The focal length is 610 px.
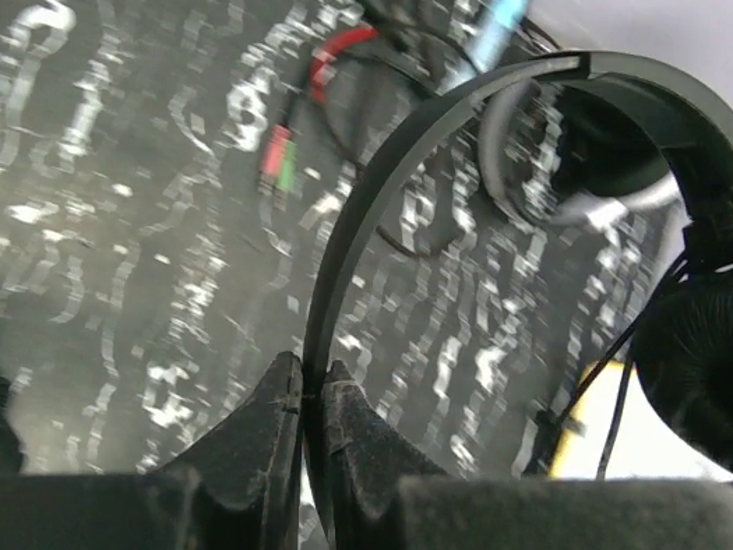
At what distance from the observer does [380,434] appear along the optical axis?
0.095 metres

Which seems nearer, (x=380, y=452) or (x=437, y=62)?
(x=380, y=452)

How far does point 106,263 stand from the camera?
1.170ft

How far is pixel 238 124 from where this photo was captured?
1.315 feet

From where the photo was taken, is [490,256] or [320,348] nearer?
[320,348]

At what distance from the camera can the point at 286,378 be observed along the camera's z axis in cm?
12.5

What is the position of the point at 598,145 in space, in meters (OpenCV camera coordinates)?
(0.220, -0.123, 0.597)

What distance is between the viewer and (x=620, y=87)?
0.147m

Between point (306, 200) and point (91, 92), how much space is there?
159mm

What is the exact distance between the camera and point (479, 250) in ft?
1.804

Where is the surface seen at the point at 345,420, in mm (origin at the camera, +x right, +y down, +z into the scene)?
(-4, 24, 100)

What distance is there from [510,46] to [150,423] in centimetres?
42.3

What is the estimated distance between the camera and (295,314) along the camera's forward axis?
0.441 metres

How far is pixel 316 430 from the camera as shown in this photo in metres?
0.123

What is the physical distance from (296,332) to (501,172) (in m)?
0.231

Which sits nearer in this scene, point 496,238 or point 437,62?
point 437,62

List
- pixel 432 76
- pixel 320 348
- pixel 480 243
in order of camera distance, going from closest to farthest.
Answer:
pixel 320 348 < pixel 432 76 < pixel 480 243

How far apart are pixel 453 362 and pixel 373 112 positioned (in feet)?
0.746

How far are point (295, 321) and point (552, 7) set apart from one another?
365mm

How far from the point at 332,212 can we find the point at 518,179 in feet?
0.682

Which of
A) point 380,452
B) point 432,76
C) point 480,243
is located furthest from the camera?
point 480,243

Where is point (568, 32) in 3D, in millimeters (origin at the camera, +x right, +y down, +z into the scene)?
(187, -225, 584)

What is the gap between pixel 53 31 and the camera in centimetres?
33.0
